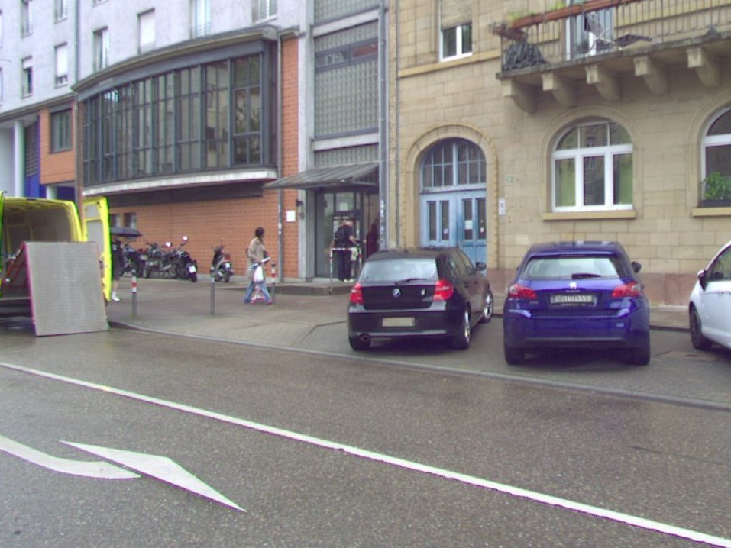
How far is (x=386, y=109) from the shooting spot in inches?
772

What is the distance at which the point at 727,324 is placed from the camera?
27.7 ft

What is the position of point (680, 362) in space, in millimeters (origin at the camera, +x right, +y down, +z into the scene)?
(3884, 1064, 9058)

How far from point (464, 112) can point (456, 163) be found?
49.0 inches

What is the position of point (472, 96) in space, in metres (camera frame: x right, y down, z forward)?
(2.54, -4.06, 17.53)

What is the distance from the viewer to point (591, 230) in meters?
14.9

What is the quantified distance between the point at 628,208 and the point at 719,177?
196cm

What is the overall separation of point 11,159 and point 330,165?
2609 centimetres

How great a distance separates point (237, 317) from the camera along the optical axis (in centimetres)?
1555

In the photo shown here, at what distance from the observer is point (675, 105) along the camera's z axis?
13.5m

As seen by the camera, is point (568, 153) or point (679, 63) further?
point (568, 153)

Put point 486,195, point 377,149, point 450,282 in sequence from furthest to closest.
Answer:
1. point 377,149
2. point 486,195
3. point 450,282

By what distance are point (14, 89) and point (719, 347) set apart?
36.2 metres

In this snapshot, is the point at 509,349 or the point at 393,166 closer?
the point at 509,349

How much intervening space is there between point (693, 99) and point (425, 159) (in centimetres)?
737

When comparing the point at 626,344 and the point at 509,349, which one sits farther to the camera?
the point at 509,349

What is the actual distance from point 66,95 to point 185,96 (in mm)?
9202

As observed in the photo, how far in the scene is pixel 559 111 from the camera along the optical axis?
15.4 m

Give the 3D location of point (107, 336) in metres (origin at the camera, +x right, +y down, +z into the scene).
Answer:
(-4.42, 1.03, 14.02)

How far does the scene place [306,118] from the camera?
72.8 ft

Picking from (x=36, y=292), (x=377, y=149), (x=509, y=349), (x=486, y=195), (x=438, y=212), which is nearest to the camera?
(x=509, y=349)

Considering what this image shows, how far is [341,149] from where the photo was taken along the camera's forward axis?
21.3m

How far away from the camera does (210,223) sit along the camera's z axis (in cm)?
2583
